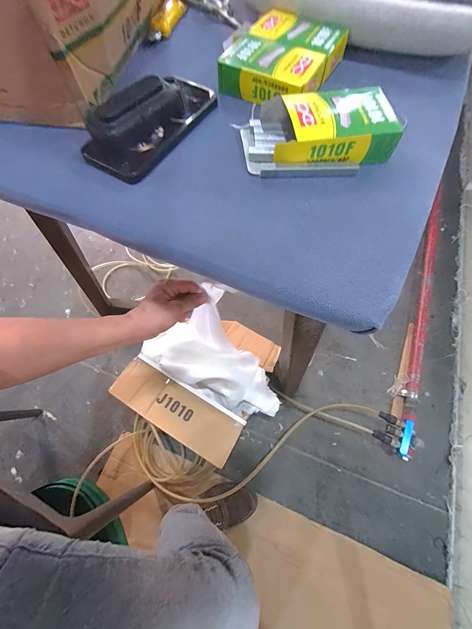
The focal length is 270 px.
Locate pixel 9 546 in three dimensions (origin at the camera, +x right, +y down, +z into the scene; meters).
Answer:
(-0.288, 0.294, 0.345)

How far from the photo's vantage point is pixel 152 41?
15.31 inches

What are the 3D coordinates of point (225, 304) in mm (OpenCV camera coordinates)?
(-41, -38, 1010)

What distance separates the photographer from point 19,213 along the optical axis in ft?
4.095

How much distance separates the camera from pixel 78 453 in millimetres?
868

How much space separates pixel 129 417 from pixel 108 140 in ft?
2.787

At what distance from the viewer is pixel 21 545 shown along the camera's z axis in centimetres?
34.7

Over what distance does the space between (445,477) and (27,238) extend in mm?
1805

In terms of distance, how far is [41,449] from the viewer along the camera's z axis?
87.7 centimetres

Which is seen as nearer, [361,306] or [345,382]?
[361,306]

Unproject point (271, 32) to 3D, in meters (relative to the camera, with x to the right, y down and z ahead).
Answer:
(0.045, -0.357, 0.333)

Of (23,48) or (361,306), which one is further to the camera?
(23,48)

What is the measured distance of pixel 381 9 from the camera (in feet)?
1.047

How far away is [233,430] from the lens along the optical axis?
29.07 inches

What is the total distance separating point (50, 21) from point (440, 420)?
1184 mm

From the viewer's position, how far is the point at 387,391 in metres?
0.892

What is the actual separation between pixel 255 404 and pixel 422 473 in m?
0.543

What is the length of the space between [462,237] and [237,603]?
138.7 cm

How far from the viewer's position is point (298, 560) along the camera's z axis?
71.1 centimetres

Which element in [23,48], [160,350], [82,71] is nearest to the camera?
[23,48]

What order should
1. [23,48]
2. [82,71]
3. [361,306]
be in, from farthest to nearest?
1. [82,71]
2. [23,48]
3. [361,306]

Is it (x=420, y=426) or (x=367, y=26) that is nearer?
(x=367, y=26)

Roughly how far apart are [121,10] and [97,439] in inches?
39.61
